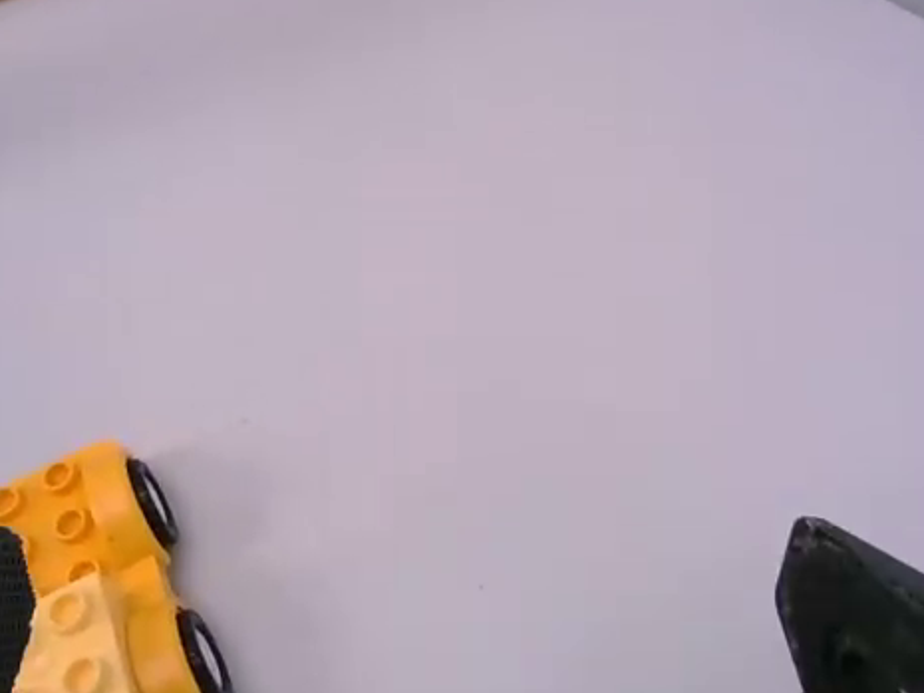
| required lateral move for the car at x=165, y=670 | left |
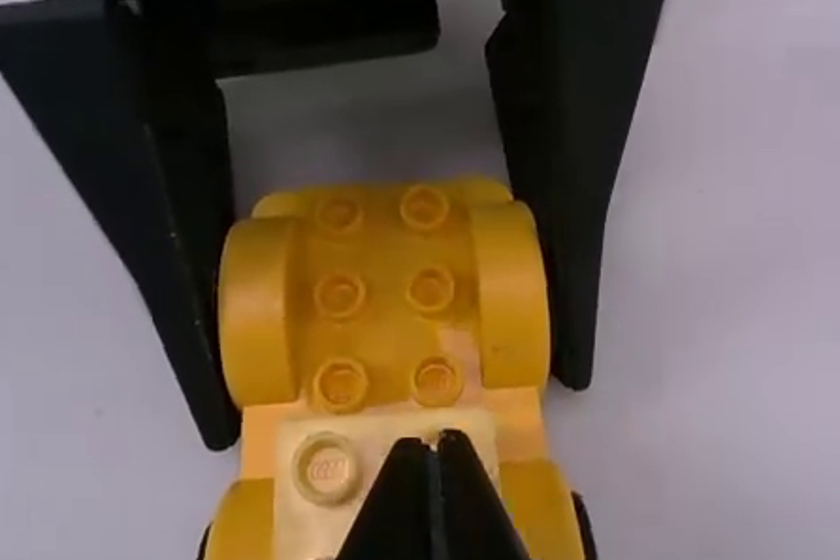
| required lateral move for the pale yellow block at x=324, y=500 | left |
